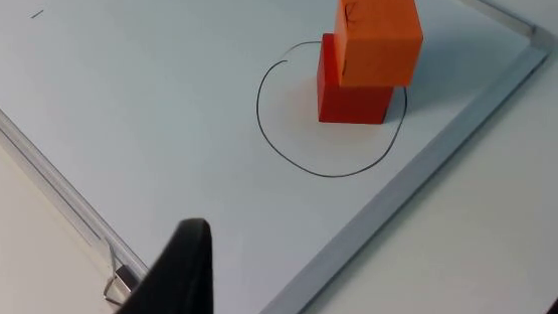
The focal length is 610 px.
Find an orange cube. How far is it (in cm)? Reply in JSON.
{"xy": [378, 30], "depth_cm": 40.5}
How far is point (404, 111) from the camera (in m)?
0.49
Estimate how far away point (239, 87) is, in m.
0.51
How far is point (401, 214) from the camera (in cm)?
43.4
